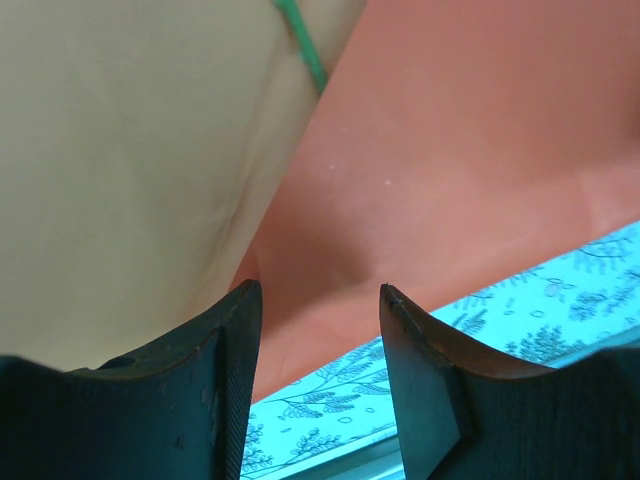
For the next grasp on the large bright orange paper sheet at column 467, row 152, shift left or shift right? right
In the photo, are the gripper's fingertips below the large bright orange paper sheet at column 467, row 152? yes
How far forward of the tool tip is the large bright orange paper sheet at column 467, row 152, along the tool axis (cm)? 5.3cm
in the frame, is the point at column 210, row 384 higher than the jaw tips no
